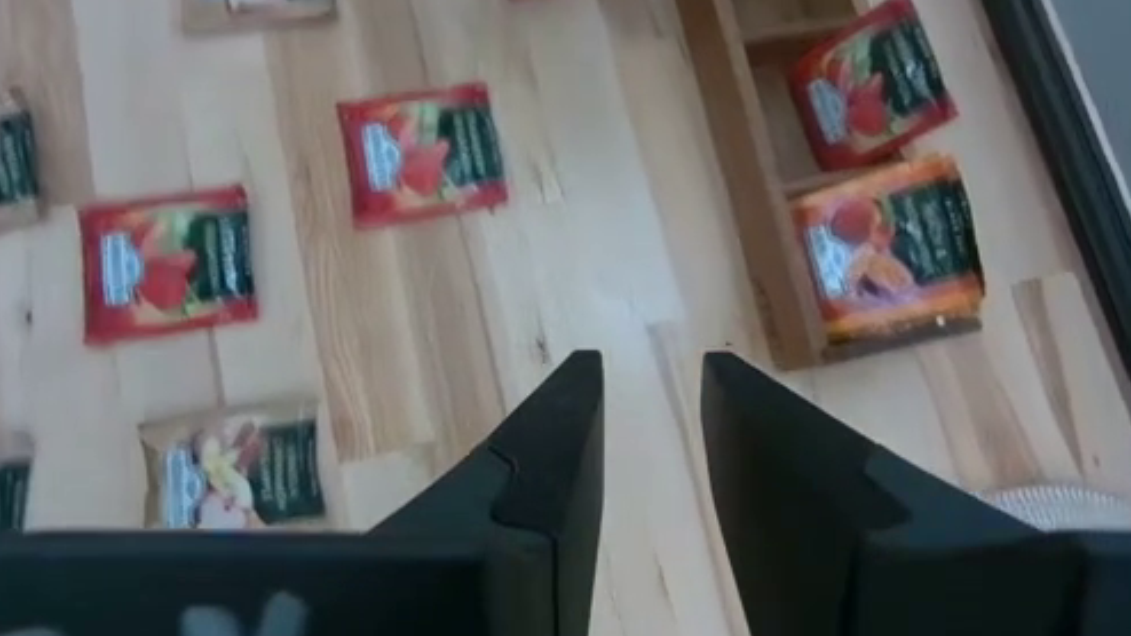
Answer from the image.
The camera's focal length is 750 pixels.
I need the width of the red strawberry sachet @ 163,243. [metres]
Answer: 0.072 metres
